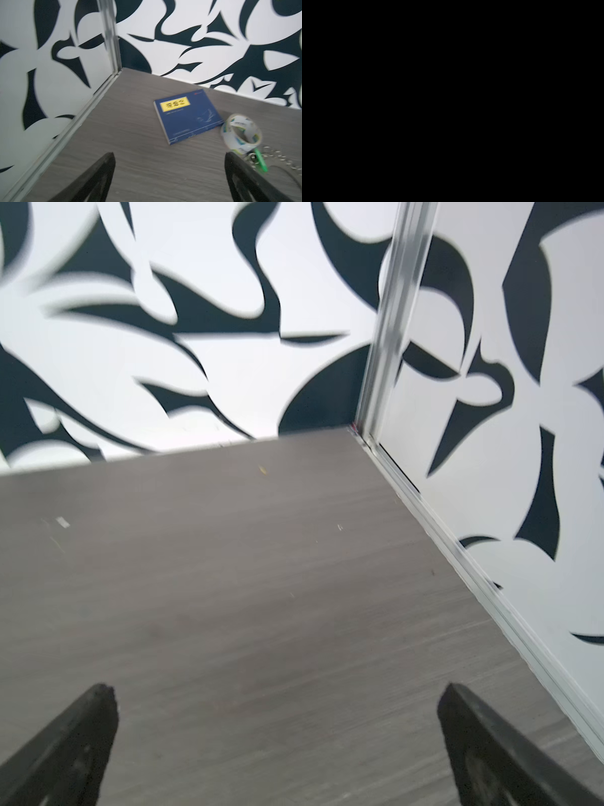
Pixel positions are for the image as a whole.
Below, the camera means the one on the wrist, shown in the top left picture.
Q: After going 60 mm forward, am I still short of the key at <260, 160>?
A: Yes.
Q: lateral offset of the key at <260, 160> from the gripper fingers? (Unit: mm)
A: Best guess: 233 mm right.
